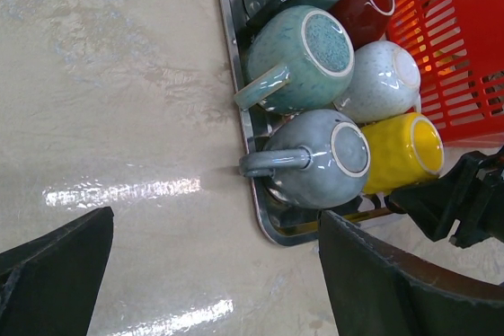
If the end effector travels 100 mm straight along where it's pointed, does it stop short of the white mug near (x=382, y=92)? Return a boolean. true
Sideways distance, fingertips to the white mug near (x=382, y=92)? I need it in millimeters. right by 179 mm
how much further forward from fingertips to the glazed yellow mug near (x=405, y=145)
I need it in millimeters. ~180 mm
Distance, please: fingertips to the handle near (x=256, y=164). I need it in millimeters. ~158 mm
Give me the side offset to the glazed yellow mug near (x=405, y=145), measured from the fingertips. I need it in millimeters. right by 197 mm
